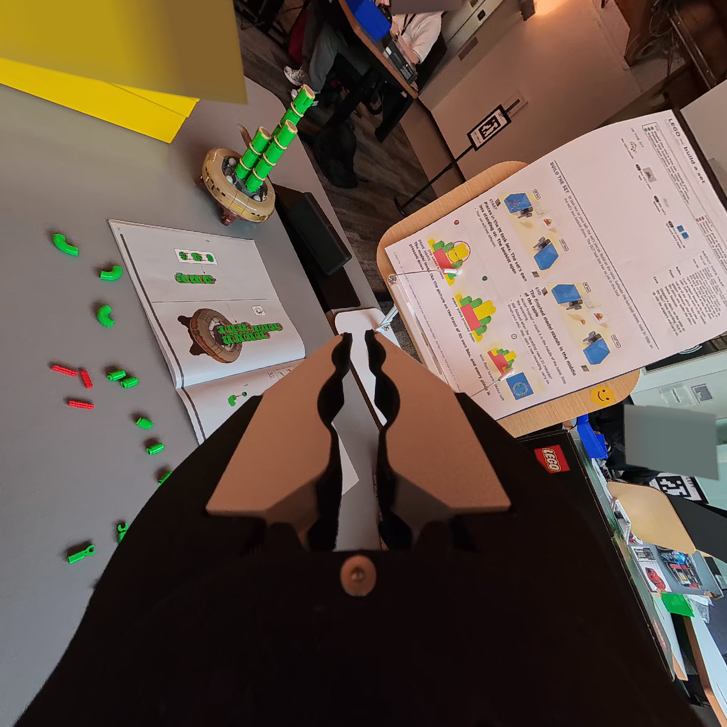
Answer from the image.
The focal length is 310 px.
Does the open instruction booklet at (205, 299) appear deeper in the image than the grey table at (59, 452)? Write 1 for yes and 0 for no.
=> 1
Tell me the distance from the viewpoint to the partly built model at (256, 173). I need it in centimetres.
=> 39.9 cm.
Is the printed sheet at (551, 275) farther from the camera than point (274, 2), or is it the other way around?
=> Point (274, 2).
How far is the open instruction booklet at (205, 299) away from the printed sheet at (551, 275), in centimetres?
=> 42.8 cm.
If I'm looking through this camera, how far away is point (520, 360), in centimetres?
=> 40.1 cm.
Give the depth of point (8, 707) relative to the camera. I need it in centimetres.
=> 17.7 cm.
